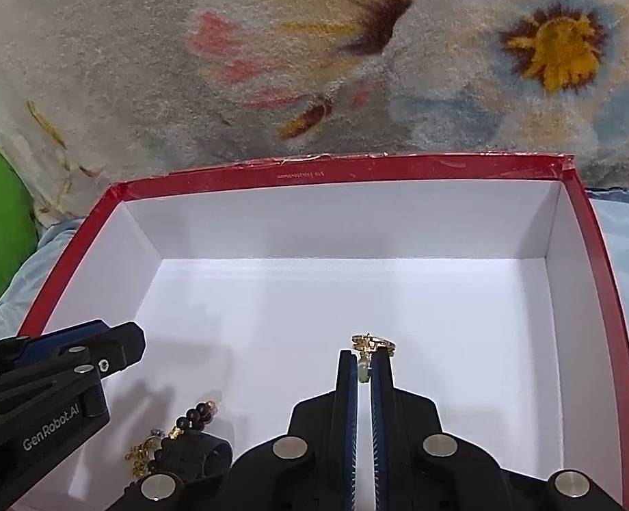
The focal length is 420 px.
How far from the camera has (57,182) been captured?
45.9cm

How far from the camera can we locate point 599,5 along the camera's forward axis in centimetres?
18.3

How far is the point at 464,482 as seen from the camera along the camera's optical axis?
0.06 m

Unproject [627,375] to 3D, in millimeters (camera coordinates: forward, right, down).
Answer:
(123, 116, 46)

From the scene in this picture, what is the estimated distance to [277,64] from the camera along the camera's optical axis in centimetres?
28.7

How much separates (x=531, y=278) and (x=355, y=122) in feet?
0.58

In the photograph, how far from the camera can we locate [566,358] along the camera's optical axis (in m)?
0.20

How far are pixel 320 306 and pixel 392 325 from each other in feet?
0.17

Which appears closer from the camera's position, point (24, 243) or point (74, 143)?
point (74, 143)

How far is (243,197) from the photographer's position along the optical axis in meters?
0.28

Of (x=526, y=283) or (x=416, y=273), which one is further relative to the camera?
(x=416, y=273)

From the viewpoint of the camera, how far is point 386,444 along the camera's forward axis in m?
0.08

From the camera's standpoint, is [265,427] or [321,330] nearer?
[265,427]

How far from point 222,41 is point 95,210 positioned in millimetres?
156

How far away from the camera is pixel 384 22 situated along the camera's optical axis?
0.24 meters

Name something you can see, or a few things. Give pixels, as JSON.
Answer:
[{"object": "pale green stone", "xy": [364, 371]}]

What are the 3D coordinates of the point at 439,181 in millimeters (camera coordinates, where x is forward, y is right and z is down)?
(238, 72, -43)

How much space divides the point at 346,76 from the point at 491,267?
0.17m
